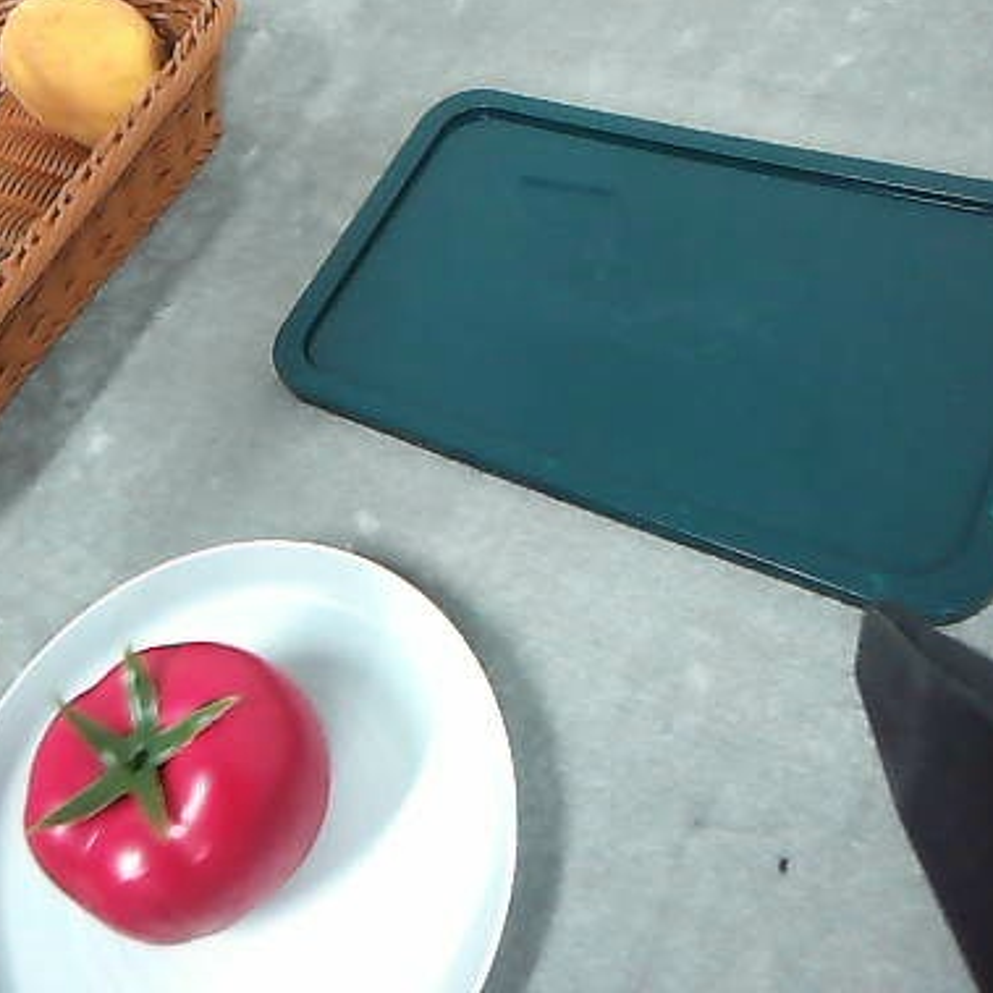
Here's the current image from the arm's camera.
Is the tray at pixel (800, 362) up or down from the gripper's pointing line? In the end effector's frame, pointing straight at the tray at pixel (800, 362) requires the gripper to move down.
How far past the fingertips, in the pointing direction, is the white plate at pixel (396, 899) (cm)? Measured along the approach axis, the fingertips are short of the white plate at pixel (396, 899) by 15.4 centimetres.
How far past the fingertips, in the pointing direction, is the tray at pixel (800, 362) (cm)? Measured along the approach axis, the fingertips are short of the tray at pixel (800, 362) by 26.5 centimetres.
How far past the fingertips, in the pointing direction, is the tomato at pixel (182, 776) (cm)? Measured along the approach axis, the fingertips are short of the tomato at pixel (182, 776) by 15.1 centimetres.
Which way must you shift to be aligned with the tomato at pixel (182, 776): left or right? The tomato at pixel (182, 776) lies to the gripper's left.
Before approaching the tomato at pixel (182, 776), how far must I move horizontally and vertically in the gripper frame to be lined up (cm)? To line the gripper up with the tomato at pixel (182, 776) in its own frame, it should move 6.5 centimetres left and 14.6 centimetres down.
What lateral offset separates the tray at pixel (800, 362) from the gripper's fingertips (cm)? I need to move sideways to line up with the tray at pixel (800, 362), and the move is 12.7 centimetres right.
